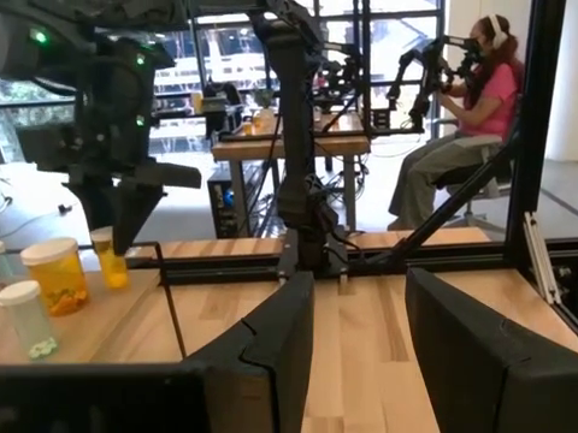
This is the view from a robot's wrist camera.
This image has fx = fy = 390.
gripper has to go left to reach the white cap @ [47, 251]?

yes

What is the depth gap between the gripper fingertips and the white cap @ [47, 251], along the approach direction only? Answer in a sentence.

The forward distance from the fingertips along the gripper's pointing direction to the white cap @ [47, 251] is 229 mm.

